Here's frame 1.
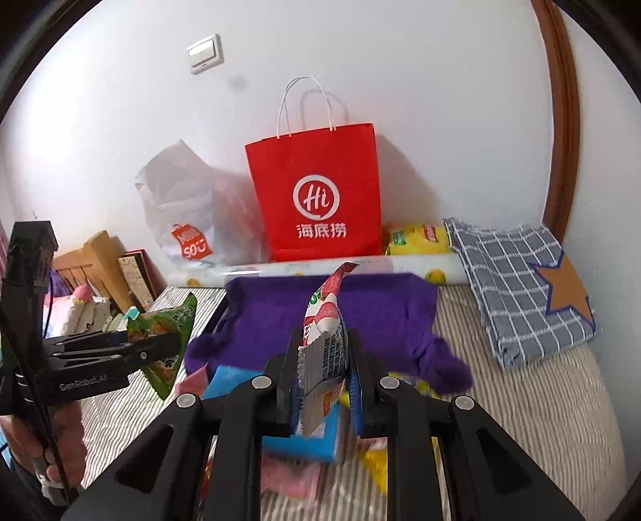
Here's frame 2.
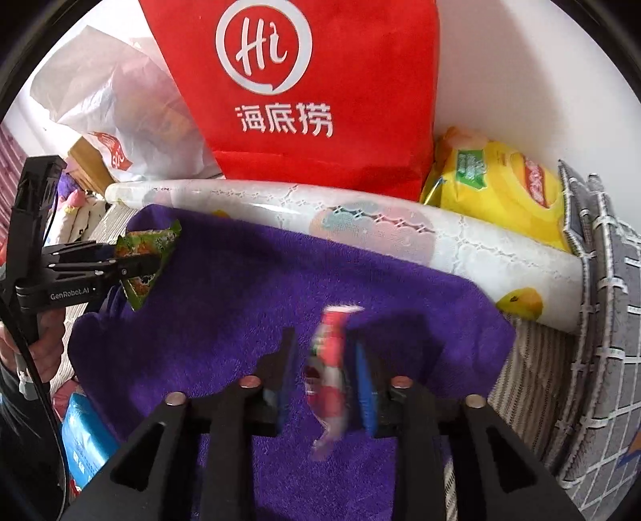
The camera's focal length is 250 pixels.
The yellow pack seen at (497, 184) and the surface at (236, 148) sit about 24 cm from each other.
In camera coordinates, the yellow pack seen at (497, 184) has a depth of 16 cm.
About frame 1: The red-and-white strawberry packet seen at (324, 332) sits 9 cm from the camera.
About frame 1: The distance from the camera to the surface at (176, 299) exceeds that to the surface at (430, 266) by 8 cm.
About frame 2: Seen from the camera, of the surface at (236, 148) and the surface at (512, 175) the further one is the surface at (236, 148).
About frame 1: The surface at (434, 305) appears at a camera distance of 36 cm.
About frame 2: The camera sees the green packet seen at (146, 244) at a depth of 18 cm.
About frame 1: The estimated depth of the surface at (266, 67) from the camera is 36 cm.
